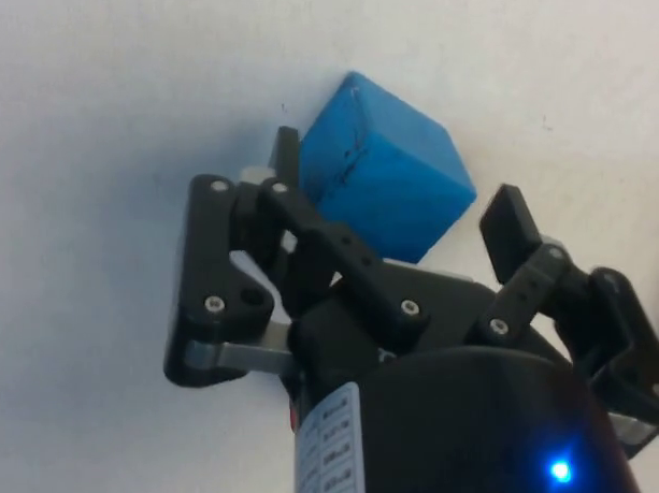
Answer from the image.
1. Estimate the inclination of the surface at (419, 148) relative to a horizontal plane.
Roughly 90°.
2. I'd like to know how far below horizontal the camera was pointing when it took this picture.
Roughly 51°.
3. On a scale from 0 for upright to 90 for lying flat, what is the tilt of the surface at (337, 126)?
Roughly 1°.
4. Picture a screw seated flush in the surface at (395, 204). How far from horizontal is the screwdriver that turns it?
Roughly 89°.
